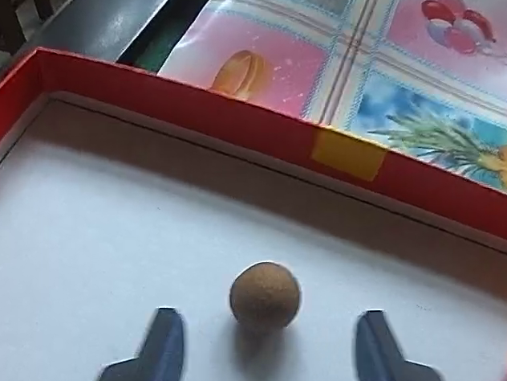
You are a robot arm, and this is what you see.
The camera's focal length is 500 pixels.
Width across the small brown round fruit at <262, 297>, please. Answer in centimeters. Leave out the unit.
2.1
For this image, determine the depth of the small brown round fruit at <262, 297>. Answer in centimeters. Leave out the unit.
14.0
